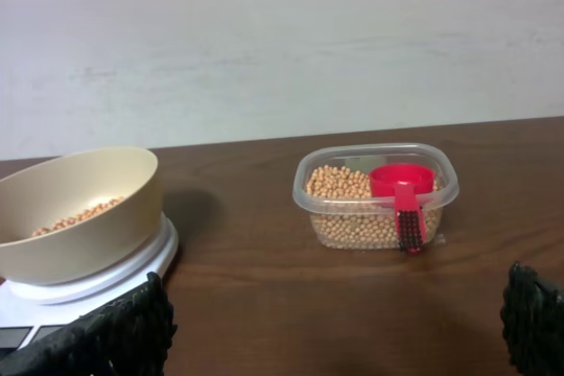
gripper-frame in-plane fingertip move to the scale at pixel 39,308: left: 259 mm, then down: 151 mm
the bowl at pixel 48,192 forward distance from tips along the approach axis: 253 mm
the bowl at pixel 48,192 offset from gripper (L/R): left: 306 mm
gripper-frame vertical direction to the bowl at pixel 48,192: down
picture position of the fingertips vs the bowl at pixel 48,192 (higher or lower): lower
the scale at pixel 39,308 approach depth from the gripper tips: 152 mm
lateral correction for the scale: left
